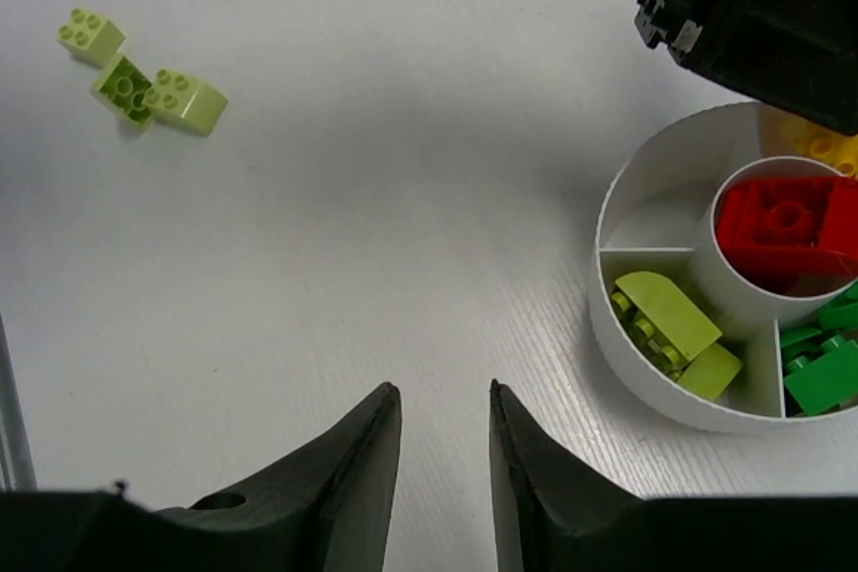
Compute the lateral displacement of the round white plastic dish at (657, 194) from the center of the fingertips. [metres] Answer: 0.113 metres right
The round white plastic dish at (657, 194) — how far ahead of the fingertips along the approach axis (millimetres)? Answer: 189 millimetres
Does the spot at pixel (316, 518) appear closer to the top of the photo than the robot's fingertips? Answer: no
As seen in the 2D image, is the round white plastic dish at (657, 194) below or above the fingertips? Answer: above
